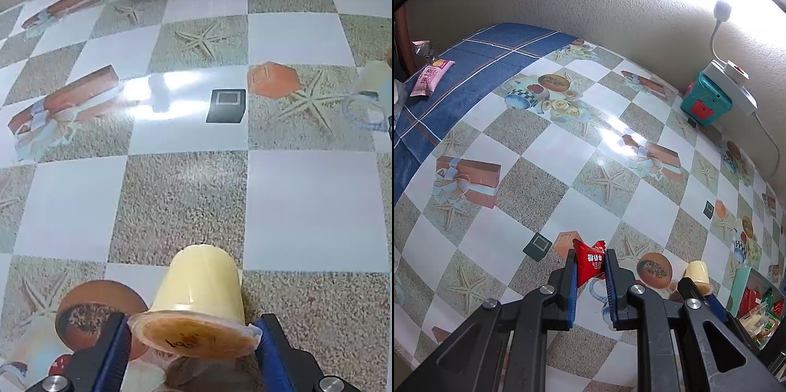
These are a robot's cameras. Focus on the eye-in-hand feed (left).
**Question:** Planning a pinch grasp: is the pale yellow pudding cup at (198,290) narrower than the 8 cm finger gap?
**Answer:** yep

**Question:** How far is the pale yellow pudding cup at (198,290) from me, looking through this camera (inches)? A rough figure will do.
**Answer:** 5 in

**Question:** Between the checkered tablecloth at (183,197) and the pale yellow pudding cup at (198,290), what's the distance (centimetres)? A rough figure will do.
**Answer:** 6 cm

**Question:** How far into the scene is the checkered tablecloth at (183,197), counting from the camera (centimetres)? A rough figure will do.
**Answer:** 16 cm

